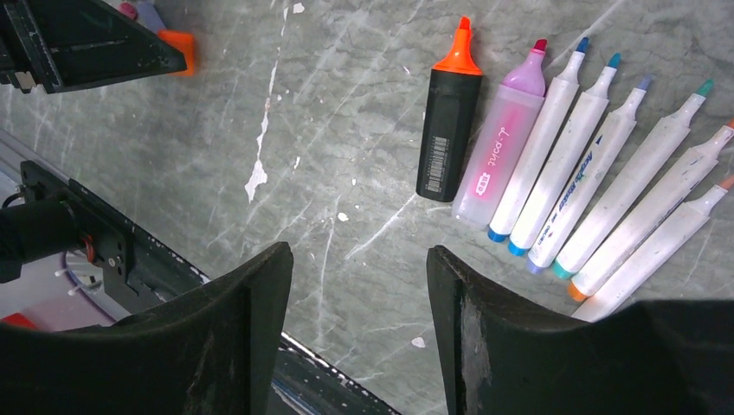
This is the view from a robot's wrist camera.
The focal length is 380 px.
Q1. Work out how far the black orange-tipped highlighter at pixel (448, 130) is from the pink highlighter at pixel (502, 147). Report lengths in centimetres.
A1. approx 3.0 cm

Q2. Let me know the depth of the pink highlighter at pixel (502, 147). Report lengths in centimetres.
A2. That's 19.6 cm.

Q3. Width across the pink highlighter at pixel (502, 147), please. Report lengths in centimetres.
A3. About 2.3 cm.

